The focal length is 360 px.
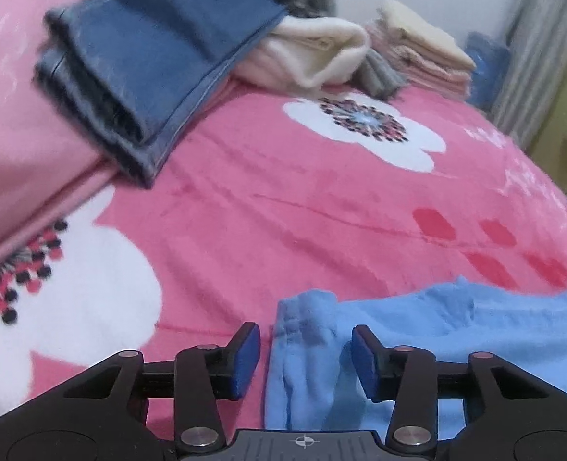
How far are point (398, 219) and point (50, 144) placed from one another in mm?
269

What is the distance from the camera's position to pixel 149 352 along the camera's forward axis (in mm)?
153

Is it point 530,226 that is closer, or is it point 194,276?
point 194,276

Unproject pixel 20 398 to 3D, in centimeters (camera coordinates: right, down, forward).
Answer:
(-11.8, 7.1, 11.4)

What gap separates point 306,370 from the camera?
15.3cm

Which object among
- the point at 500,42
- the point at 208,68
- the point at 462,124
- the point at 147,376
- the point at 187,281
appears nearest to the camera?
the point at 147,376

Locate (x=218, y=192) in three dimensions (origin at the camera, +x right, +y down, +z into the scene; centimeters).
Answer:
(-4.7, -2.7, 25.5)

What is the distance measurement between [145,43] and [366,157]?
0.25 meters

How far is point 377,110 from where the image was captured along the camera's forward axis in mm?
522

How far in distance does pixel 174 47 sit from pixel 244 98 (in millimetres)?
132

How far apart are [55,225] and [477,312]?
281 mm

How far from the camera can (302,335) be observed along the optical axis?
164 millimetres

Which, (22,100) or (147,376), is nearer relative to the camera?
(147,376)

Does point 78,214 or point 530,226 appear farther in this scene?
point 530,226

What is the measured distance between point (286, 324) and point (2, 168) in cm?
17.7

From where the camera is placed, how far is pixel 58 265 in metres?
0.18

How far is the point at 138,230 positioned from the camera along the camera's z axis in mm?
211

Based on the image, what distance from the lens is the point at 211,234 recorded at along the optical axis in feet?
0.73

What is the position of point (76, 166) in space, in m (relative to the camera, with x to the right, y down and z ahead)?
(-0.134, -0.043, 0.203)

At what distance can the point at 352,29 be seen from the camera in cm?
42.5

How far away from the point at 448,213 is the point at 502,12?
183.5cm

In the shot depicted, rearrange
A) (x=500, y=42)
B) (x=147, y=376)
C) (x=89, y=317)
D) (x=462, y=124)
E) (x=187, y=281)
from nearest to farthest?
(x=147, y=376), (x=89, y=317), (x=187, y=281), (x=462, y=124), (x=500, y=42)

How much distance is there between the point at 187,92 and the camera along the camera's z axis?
292 mm
